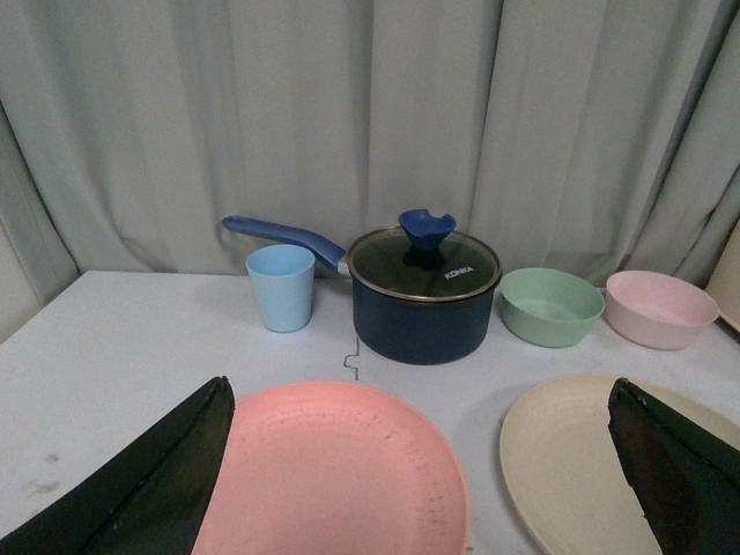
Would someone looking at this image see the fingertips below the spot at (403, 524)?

no

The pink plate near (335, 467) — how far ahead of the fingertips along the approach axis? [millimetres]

about 179 millimetres

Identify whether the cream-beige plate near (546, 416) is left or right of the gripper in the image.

right

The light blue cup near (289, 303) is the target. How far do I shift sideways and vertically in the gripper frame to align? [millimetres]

99 millimetres left, 211 millimetres down

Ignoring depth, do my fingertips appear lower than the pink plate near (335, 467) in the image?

no

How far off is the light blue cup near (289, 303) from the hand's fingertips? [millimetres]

about 433 millimetres

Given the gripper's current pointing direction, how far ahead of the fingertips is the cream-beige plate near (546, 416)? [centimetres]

about 22.8 centimetres

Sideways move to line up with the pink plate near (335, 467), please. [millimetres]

37 millimetres left

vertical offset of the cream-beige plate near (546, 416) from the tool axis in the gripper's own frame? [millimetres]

248 millimetres down

